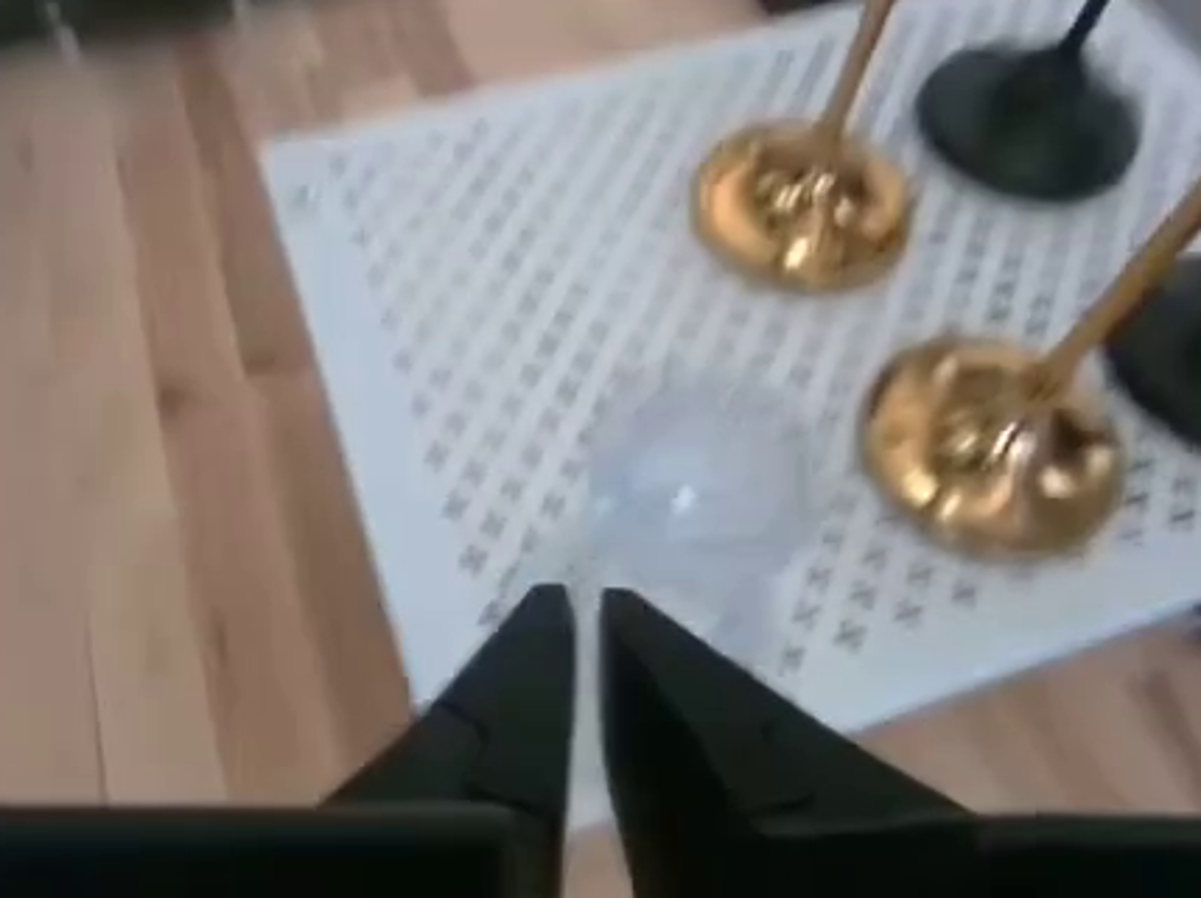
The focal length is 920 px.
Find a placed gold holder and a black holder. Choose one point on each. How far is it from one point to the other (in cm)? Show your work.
Placed gold holder: at (799, 202), depth ≈ 26.5 cm
Black holder: at (1023, 116), depth ≈ 28.1 cm
Difference across the image ≈ 8.2 cm
Depth difference = 28.1 - 26.5 = 1.6 cm
Distance = √(difference across the image² + depth difference²) = √(8.2² + 1.6²) = 8.4 cm
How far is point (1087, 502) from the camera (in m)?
0.226
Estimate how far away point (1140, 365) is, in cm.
24.6
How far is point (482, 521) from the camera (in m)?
0.234
